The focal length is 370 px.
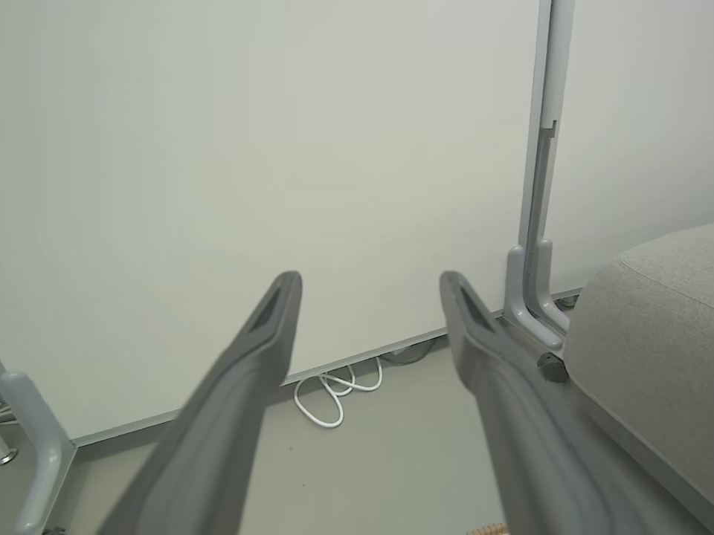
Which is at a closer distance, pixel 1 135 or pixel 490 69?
pixel 1 135

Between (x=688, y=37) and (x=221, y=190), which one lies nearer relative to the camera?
(x=221, y=190)

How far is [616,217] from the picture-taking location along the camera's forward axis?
848 millimetres

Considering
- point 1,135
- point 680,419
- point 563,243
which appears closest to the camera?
point 680,419

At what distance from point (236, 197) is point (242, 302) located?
0.19 m

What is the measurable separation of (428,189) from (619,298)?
0.36 meters

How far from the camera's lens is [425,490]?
592mm

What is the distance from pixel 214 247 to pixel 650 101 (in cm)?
94.0

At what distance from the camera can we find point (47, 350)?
59.4 centimetres

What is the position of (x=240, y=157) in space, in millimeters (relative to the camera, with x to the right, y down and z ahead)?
(-176, -168, 560)

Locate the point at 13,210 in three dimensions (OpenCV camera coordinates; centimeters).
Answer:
(-46.9, -7.8, 50.4)

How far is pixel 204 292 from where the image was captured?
24.81 inches

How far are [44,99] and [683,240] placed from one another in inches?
35.79

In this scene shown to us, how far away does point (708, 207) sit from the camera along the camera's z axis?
3.047ft

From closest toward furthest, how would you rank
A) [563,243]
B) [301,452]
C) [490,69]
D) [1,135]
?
1. [1,135]
2. [490,69]
3. [301,452]
4. [563,243]

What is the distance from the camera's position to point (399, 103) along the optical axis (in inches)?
23.27

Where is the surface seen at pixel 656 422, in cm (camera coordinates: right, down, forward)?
(39.6, 20.6, 45.0)

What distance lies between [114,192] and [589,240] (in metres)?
0.98

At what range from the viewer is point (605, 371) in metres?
0.52

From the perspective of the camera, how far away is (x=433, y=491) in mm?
588

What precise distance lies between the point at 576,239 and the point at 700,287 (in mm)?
455

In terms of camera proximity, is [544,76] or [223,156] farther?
[544,76]

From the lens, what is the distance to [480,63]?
0.60 m
